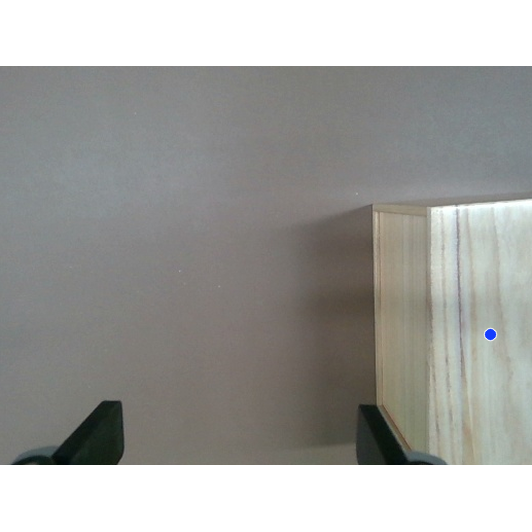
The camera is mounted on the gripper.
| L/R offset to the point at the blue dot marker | Right 10.2 in |
